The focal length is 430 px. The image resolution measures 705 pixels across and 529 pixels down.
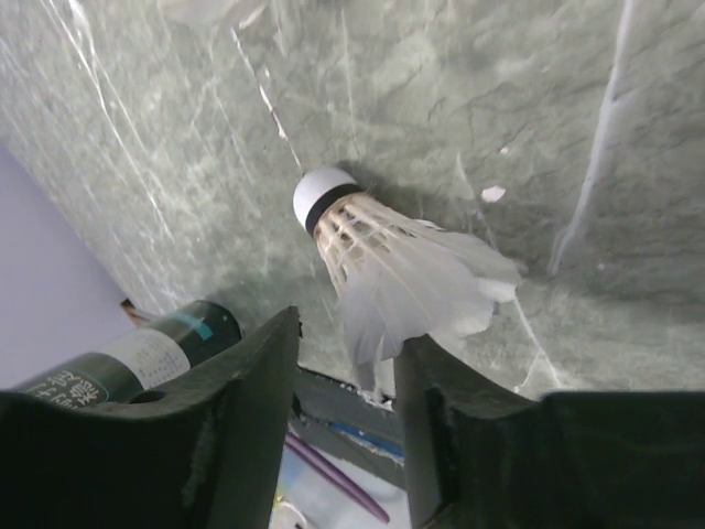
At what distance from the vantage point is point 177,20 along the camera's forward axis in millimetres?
178

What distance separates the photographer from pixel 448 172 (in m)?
0.14

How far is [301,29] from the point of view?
14.2 cm

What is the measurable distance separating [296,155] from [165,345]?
0.569 feet

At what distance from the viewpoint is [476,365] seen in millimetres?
194

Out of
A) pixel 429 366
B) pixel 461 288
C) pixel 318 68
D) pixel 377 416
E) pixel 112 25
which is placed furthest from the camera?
pixel 377 416

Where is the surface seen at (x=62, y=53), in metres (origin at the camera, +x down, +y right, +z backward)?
(-0.129, -0.184, -0.265)

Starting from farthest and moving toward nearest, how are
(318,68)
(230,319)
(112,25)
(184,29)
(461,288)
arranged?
(230,319) → (112,25) → (184,29) → (318,68) → (461,288)

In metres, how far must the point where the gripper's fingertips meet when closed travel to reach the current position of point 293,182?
0.08

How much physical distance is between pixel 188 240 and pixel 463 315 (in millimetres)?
254

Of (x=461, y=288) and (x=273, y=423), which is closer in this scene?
(x=273, y=423)

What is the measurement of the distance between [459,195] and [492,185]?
0.01 meters

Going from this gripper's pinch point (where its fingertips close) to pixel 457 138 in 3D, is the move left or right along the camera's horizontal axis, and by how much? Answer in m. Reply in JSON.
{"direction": "right", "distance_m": 0.035}

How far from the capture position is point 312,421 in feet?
1.27

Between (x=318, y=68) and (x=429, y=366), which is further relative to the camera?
(x=318, y=68)

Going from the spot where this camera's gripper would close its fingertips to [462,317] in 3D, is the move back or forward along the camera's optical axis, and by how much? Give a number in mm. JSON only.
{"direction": "back", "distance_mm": 24}

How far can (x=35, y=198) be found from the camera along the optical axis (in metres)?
0.55

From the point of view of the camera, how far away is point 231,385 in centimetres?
8.1

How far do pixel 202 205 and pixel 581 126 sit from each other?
8.84 inches

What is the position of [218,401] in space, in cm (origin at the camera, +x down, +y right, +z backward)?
(2.3, -2.3, -7.0)

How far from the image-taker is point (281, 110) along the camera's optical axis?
17.2 centimetres

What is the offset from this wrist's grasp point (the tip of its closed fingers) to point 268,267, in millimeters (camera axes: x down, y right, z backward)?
(-15, -51, -115)

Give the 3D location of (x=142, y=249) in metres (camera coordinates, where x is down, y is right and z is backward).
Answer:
(-0.012, -0.209, -0.414)

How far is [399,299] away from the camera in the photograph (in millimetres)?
128

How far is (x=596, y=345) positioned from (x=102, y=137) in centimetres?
32.9

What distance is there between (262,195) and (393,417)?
0.533ft

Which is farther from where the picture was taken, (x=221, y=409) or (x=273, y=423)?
(x=273, y=423)
